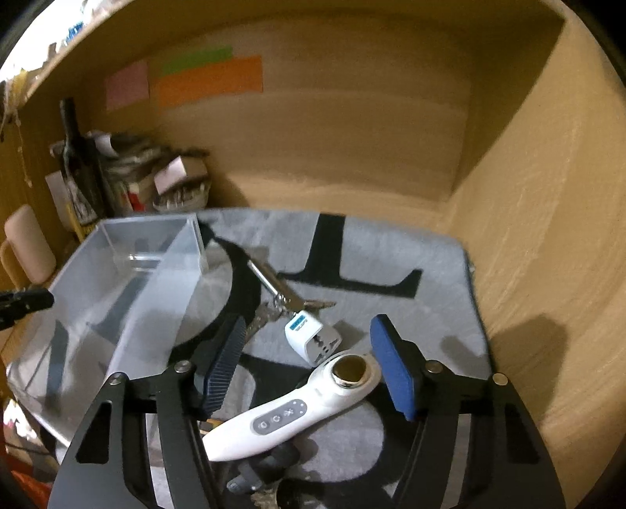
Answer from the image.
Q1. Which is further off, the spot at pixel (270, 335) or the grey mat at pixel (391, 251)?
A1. the grey mat at pixel (391, 251)

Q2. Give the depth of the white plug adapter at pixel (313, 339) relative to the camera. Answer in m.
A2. 0.178 metres

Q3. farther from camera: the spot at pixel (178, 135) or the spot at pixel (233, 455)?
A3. the spot at pixel (178, 135)

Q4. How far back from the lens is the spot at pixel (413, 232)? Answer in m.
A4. 0.325 metres

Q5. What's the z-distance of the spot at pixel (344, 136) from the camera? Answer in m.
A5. 0.332 metres

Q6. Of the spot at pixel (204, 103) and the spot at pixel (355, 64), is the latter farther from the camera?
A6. no

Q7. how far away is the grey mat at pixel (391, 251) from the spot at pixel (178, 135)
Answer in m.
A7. 0.423 metres

